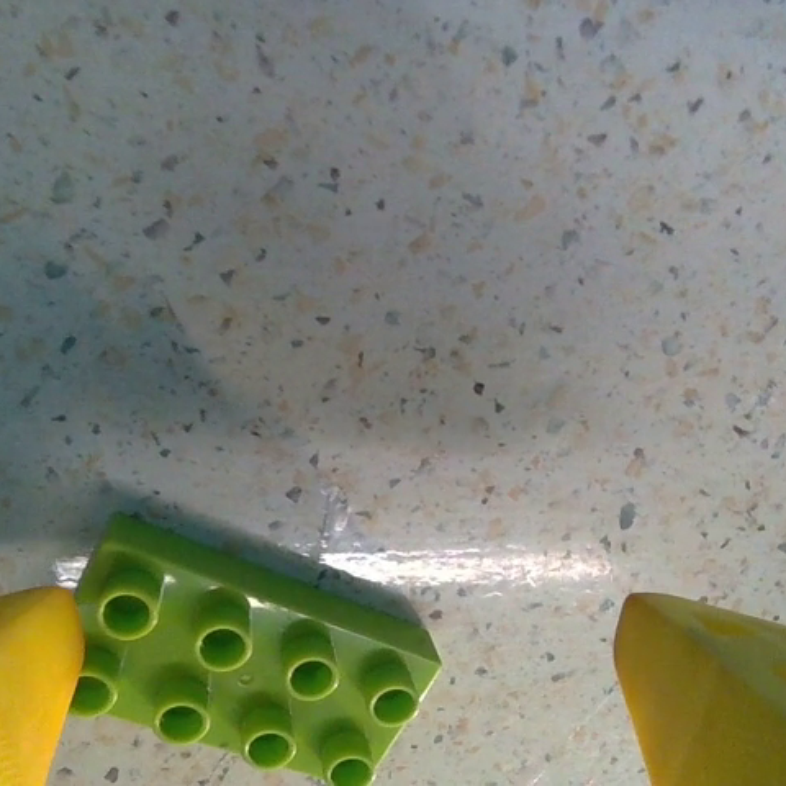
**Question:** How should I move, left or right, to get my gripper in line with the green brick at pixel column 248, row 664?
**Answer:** left

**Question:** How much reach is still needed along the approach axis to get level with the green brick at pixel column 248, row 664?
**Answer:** approximately 0.7 cm

